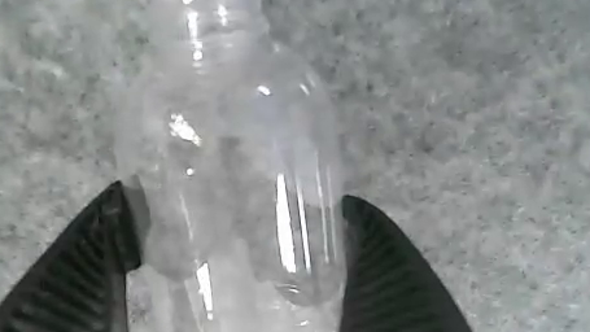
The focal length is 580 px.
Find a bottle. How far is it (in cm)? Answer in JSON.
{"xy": [230, 161], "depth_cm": 12.7}
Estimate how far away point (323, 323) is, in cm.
14.5
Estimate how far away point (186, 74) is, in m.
0.12
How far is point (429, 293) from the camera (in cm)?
9.5
